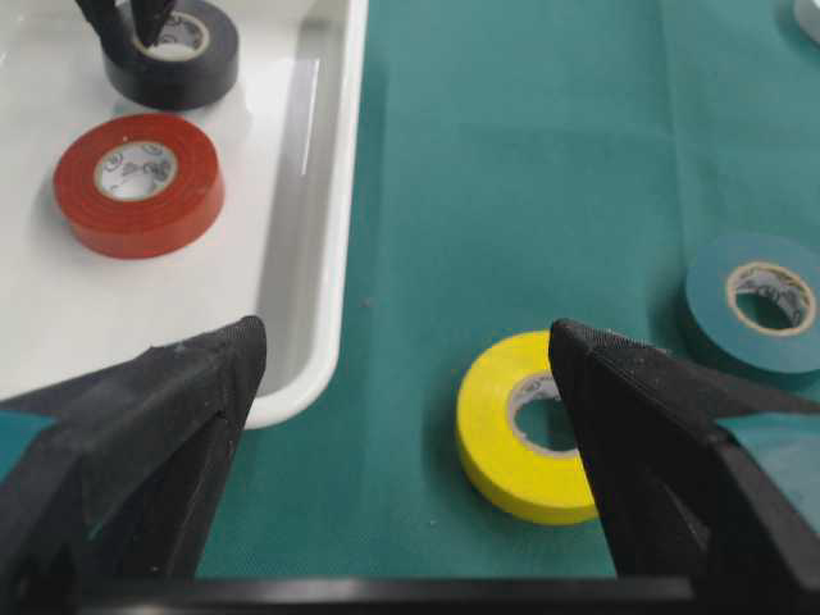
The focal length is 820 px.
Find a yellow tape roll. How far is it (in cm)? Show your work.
Position in the image: (540, 483)
Opposite edges: (491, 348), (538, 522)
Span in the image = sqrt((538 - 491)**2 + (522 - 348)**2) = 180 px
Actual span ~ 6.9 cm
Depth = focal length * actual span / span in the image = 820 * 6.9 / 180 = 31.4 cm
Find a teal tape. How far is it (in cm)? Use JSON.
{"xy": [782, 441], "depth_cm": 9.6}
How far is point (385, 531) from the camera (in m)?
0.305
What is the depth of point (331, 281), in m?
0.317
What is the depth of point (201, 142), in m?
0.383
